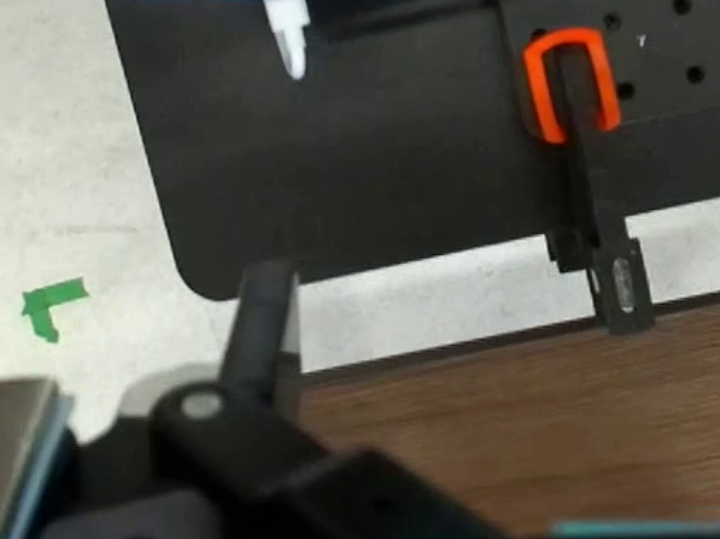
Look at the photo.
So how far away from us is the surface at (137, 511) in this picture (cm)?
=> Estimated at 11.4 centimeters.
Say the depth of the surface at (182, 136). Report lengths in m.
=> I'd estimate 0.413 meters.
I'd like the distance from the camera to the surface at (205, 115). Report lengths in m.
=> 0.410 meters from the camera.
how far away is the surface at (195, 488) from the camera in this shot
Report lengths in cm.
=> It's about 11.1 centimeters away.
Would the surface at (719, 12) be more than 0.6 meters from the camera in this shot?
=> no
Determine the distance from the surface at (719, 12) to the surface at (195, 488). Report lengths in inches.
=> I get 12.9 inches.
